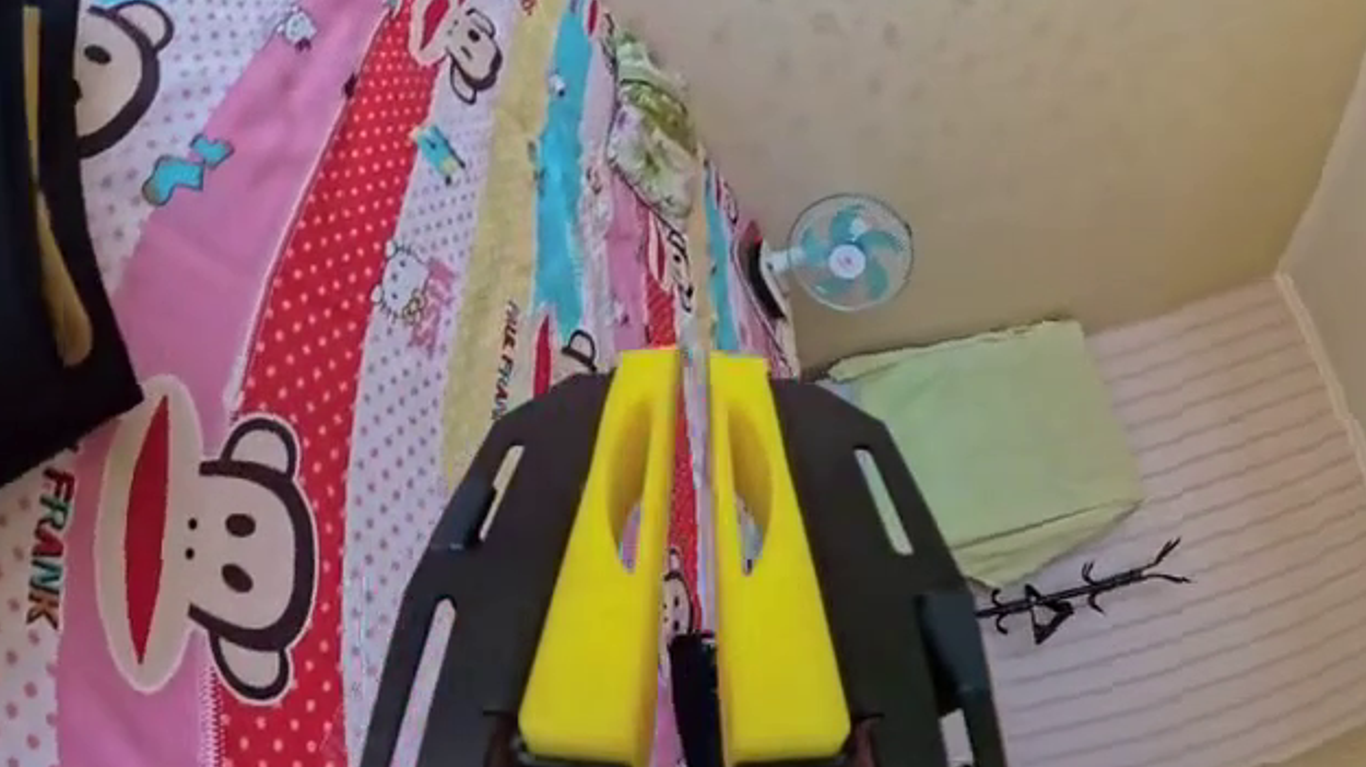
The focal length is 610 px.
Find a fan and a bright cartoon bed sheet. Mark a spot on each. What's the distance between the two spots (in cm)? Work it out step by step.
Fan: pixel (842, 252), depth ≈ 153.7 cm
Bright cartoon bed sheet: pixel (355, 199), depth ≈ 48.2 cm
Gap in the image plane ≈ 67.7 cm
Depth gap = 153.7 - 48.2 = 105.5 cm
Straight-line distance = √(gap in the image plane² + depth gap²) = √(67.7² + 105.5²) = 125.4 cm
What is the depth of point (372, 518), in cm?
42.2
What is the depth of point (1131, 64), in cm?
128.3
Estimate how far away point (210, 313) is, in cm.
33.6
